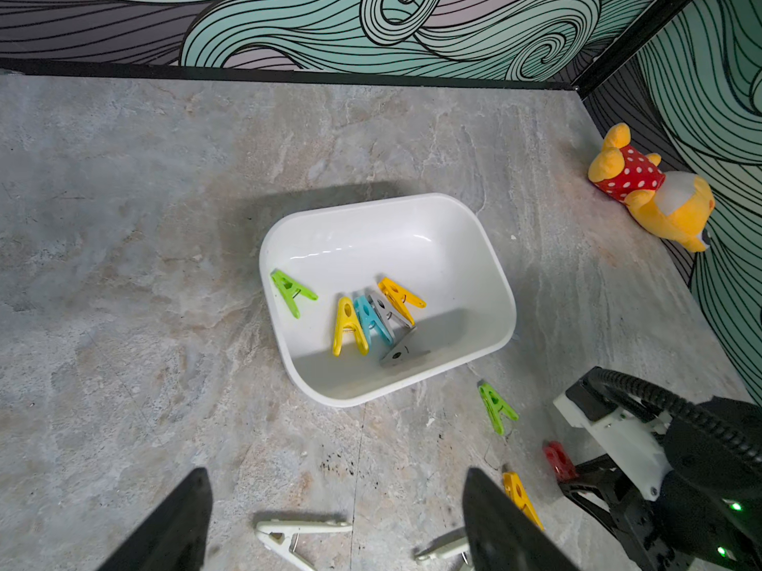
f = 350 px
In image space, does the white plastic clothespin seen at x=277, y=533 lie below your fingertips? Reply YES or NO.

YES

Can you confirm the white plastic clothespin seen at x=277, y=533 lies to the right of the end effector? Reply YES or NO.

NO

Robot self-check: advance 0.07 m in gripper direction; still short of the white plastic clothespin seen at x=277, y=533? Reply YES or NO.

YES

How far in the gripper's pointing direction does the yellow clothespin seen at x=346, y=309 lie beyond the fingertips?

0.247 m

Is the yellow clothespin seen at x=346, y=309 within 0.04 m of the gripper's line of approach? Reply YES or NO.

NO

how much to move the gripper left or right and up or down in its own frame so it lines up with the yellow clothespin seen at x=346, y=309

right by 0.009 m; down by 0.100 m

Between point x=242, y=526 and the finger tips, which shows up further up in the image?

the finger tips

